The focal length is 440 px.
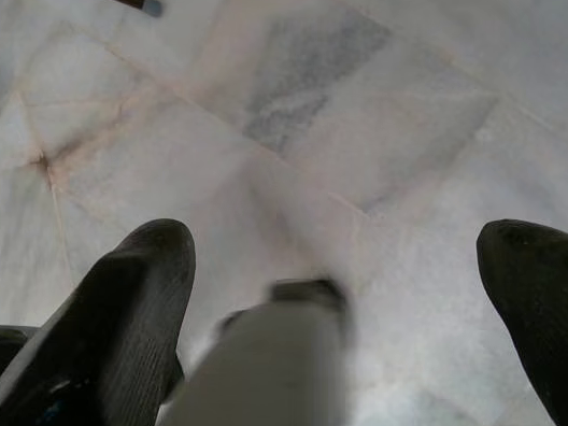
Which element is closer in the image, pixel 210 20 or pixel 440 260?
pixel 440 260

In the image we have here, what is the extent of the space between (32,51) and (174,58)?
28.6 cm

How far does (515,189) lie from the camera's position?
61.1cm

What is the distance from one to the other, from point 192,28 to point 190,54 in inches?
1.72

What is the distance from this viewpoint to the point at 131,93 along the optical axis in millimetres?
712

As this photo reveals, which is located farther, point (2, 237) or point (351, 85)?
point (2, 237)

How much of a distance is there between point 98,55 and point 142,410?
784 mm

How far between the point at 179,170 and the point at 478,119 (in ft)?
1.508

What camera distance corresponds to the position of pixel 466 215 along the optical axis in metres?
0.619

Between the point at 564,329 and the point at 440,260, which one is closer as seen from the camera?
the point at 564,329

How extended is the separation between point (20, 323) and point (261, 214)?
461mm

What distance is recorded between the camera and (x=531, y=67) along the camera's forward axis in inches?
24.15

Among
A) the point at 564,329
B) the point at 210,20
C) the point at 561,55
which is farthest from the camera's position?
the point at 210,20

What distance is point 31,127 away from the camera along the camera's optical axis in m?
0.748

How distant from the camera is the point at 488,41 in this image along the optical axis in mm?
624

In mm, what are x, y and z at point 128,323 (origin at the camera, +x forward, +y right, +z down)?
(63, -23, 16)

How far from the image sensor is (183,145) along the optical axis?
69.3cm

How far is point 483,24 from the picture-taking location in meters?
0.626

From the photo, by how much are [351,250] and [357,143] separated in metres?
0.160

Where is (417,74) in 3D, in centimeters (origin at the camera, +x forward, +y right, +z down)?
(63.8, 19.9, -20.6)

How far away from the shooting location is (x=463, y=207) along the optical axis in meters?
0.621

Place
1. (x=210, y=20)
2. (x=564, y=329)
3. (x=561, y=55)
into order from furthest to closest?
(x=210, y=20)
(x=561, y=55)
(x=564, y=329)

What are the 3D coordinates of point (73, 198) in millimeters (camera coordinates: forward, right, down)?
(723, -356, -25)
